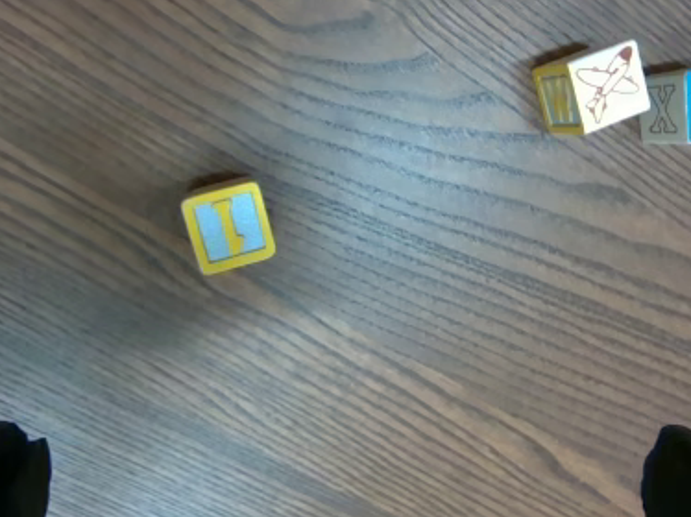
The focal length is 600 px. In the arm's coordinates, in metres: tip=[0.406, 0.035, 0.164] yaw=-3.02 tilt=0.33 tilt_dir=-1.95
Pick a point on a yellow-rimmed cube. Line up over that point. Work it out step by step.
Yellow-rimmed cube: at (224, 215)
Spot straight below the gripper: (258, 261)
Offset right in the image: about -0.014 m
Offset up in the image: about 0.024 m
Image right, in the arm's axes = (cos(yaw), sin(yaw)) = (cos(-3.02), sin(-3.02)) = (-0.993, -0.121)
Image up, in the arm's axes = (-sin(yaw), cos(yaw)) = (0.121, -0.993)
Move = offset right * image right + offset up * image up = -0.014 * (-0.993, -0.121) + 0.024 * (0.121, -0.993) = (0.017, -0.022) m
New position = tip + move = (0.406, 0.035) + (0.017, -0.022) = (0.423, 0.013) m
Length of the move = sqrt(0.017^2 + (-0.022)^2) = 0.028 m
Lined up already (within 0.02 m)? 0.028 >= 0.02, so no
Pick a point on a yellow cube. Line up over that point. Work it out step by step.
Yellow cube: at (590, 85)
Spot straight below the gripper: (258, 261)
Offset right in the image: about 0.129 m
Offset up in the image: about 0.075 m
Image right, in the arm's axes = (cos(yaw), sin(yaw)) = (cos(-3.02), sin(-3.02)) = (-0.993, -0.121)
Image up, in the arm's axes = (-sin(yaw), cos(yaw)) = (0.121, -0.993)
Move = offset right * image right + offset up * image up = 0.129 * (-0.993, -0.121) + 0.075 * (0.121, -0.993) = (-0.119, -0.090) m
New position = tip + move = (0.406, 0.035) + (-0.119, -0.090) = (0.287, -0.055) m
Length of the move = sqrt((-0.119)^2 + (-0.090)^2) = 0.149 m
Lined up already (within 0.02 m)? 0.149 >= 0.02, so no
